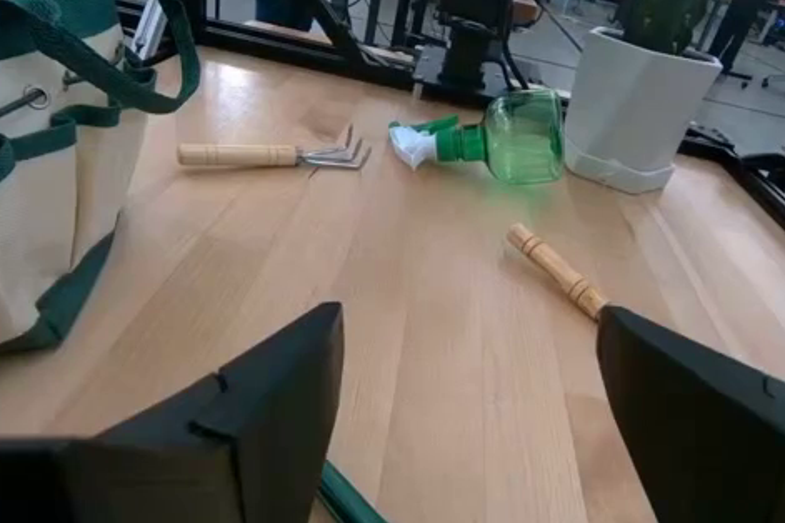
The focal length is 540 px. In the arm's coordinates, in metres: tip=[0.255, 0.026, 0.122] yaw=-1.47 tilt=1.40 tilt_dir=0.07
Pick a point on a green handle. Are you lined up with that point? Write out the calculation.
Green handle: at (25, 9)
Spot straight below the gripper: below the picture
Offset right in the picture ≈ -0.164 m
Offset up in the picture ≈ 0.130 m
Picture right, in the arm's axes = (cos(yaw), sin(yaw)) = (cos(-1.47), sin(-1.47)) = (0.101, -0.995)
Picture up, in the arm's axes = (-sin(yaw), cos(yaw)) = (0.995, 0.101)
Move = offset right × picture right + offset up × picture up = -0.164 × (0.101, -0.995) + 0.130 × (0.995, 0.101) = (0.113, 0.176) m
Target = tip + move = (0.255, 0.026) + (0.113, 0.176) = (0.368, 0.202) m
Distance to move = √(0.113² + 0.176²) = 0.209 m
Lined up (within 0.02 m)? 0.209 ≥ 0.02, so no
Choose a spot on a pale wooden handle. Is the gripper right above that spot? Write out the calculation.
Pale wooden handle: at (234, 155)
Spot straight below the gripper: below the picture
Offset right in the picture ≈ -0.143 m
Offset up in the picture ≈ 0.319 m
Picture right, in the arm's axes = (cos(yaw), sin(yaw)) = (cos(-1.47), sin(-1.47)) = (0.101, -0.995)
Picture up, in the arm's axes = (-sin(yaw), cos(yaw)) = (0.995, 0.101)
Move = offset right × picture right + offset up × picture up = -0.143 × (0.101, -0.995) + 0.319 × (0.995, 0.101) = (0.303, 0.175) m
Target = tip + move = (0.255, 0.026) + (0.303, 0.175) = (0.558, 0.201) m
Distance to move = √(0.303² + 0.175²) = 0.350 m
Lined up (within 0.02 m)? 0.350 ≥ 0.02, so no
